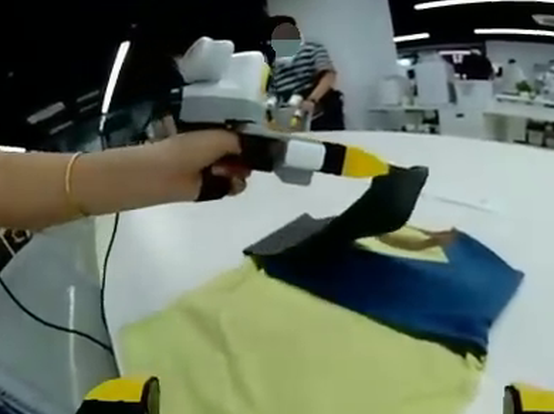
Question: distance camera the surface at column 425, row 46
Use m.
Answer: About 4.627 meters from the camera.

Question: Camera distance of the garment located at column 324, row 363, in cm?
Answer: The camera is 23.6 centimeters from the garment located at column 324, row 363.

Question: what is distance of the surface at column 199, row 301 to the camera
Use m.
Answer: About 0.372 meters from the camera.

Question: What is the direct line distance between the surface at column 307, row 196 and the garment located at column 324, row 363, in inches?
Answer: My estimate is 17.8 inches.

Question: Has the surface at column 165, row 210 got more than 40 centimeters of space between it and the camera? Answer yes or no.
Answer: Yes

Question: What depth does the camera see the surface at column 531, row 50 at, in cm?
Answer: Roughly 371.5 centimeters.

